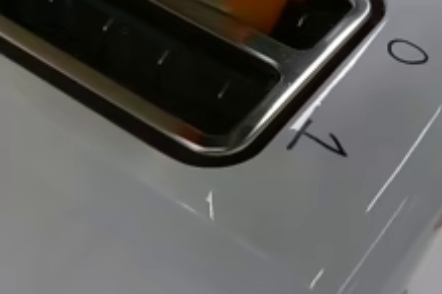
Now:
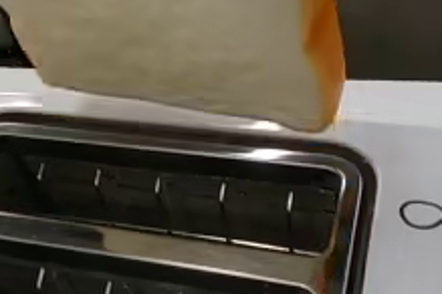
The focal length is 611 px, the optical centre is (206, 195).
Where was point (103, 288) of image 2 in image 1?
[104, 22]
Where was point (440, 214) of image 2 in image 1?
[422, 57]
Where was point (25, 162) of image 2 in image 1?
out of view
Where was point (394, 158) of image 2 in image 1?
[407, 7]
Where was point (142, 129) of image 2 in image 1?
out of view
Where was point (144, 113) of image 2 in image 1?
out of view
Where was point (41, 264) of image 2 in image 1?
out of view
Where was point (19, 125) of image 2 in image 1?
out of view
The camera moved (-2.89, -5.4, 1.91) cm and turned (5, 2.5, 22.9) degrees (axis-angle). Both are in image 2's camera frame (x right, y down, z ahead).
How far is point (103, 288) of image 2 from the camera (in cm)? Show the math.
Same point in image 1: (104, 22)
Lens distortion: small
Without the rotation = (104, 22) rotated by (-5, -2.5, -22.9) degrees = (30, 133)
Shift in y = 133 - 288 = -155 px
Pixels from centre = 133 - 195 = -62 px
Depth = (focal length · move down - pixels from centre · move ahead) / shift = (611 · (-5.4) - (-62) · 1.91) / (-155) = (-3299.4 - (-118.42)) / (-155) = -3180.98 / (-155) = 20.5 cm
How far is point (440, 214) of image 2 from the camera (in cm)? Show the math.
Same point in image 1: (422, 57)
Lens distortion: small
Without the rotation = (422, 57) rotated by (-5, -2.5, -22.9) degrees = (331, 47)
Shift in y = 47 - 214 = -167 px
Pixels from centre = 47 - 195 = -148 px
Depth = (focal length · move down - pixels from centre · move ahead) / shift = (611 · (-5.4) - (-148) · 1.91) / (-167) = (-3299.4 - (-282.68)) / (-167) = -3016.72 / (-167) = 18.1 cm
